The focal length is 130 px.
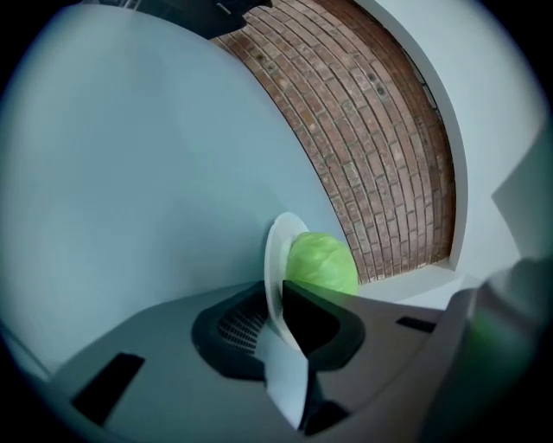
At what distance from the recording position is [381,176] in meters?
0.478

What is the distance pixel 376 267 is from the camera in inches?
27.29

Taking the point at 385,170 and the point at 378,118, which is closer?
the point at 378,118

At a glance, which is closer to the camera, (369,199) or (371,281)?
(369,199)

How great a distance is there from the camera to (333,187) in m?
0.582

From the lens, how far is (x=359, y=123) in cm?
41.5

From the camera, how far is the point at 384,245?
613 mm

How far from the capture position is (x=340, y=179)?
55.5 centimetres

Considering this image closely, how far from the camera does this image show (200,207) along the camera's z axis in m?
0.092

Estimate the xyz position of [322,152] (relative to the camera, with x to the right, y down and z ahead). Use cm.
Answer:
(20.9, -29.6, 52.6)

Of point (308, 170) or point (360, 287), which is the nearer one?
point (308, 170)

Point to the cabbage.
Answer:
(321,263)

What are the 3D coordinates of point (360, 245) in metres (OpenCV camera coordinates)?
(0.488, 0.152, 0.665)

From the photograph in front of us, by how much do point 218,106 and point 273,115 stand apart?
0.296 meters

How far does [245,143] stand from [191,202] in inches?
5.31

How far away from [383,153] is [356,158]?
12.6cm

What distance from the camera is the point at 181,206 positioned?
0.259 feet

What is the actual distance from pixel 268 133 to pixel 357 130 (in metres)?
0.437
